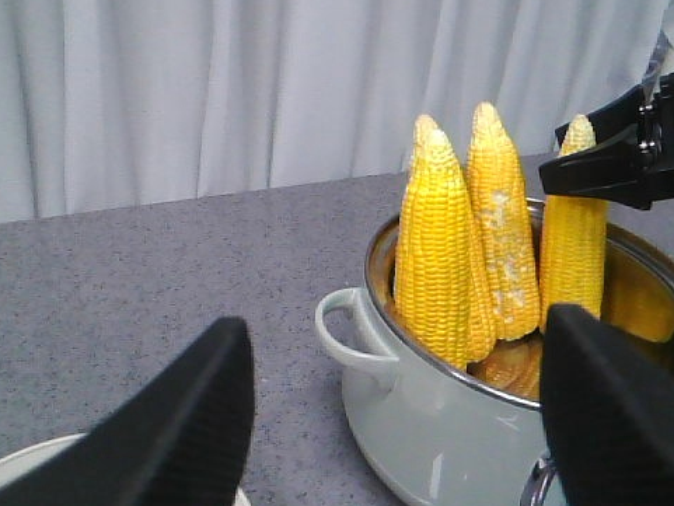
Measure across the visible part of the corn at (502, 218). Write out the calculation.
True span ~ 17.9 cm
Opposite edges: (482, 104), (524, 334)
Span in pixels = sqrt((524 - 482)**2 + (334 - 104)**2) = 234 px
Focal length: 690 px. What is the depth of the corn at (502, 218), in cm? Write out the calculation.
Distance from the camera = focal length * true span / span in pixels = 690 * 17.9 / 234 = 52.8 cm
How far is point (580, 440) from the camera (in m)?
0.100
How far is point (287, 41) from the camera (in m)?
0.750
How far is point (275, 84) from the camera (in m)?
0.773
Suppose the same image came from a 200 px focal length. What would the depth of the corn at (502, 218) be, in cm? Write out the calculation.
Distance from the camera = focal length * true span / span in pixels = 200 * 17.9 / 234 = 15.3 cm
